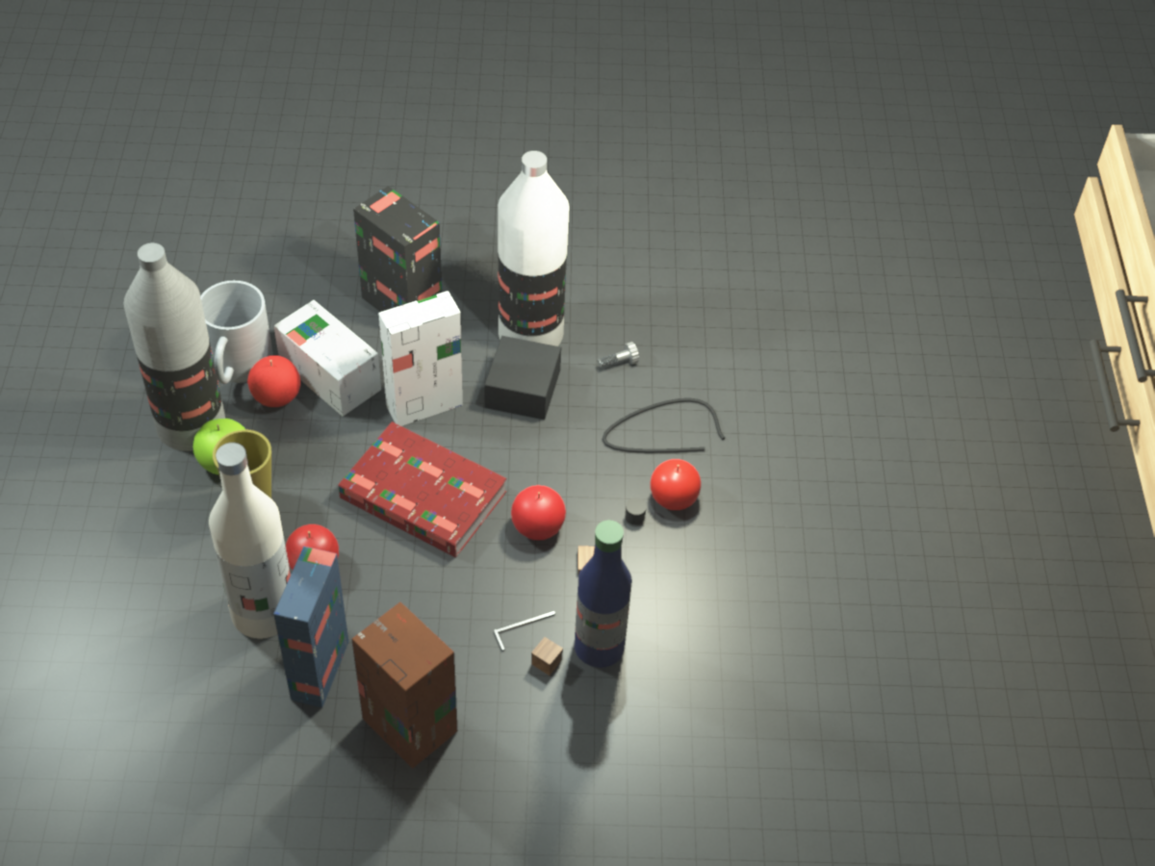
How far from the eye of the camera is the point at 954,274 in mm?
2358

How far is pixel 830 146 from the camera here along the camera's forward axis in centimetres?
251.7

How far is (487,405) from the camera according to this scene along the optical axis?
2.170m

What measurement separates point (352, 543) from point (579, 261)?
1.844ft

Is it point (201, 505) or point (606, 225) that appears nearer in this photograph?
point (201, 505)

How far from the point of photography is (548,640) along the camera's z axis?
6.330ft

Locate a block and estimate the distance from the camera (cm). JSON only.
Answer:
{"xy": [547, 655], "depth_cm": 191.6}

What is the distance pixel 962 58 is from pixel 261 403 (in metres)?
1.270

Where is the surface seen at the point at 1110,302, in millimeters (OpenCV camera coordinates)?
(643, -157, 2016)

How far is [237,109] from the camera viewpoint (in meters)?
2.523

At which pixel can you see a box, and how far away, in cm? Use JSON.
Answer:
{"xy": [523, 377], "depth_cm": 214.8}

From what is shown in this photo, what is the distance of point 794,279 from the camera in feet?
7.680

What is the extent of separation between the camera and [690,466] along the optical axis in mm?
2062

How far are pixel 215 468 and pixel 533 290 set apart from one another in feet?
1.501

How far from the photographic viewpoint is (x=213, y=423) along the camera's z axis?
2.064 meters

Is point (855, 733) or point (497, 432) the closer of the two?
point (855, 733)

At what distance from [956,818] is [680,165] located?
1.077 meters

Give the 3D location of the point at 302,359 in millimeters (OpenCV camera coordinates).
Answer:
(-354, -95, 2149)

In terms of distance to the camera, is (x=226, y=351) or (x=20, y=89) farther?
(x=20, y=89)
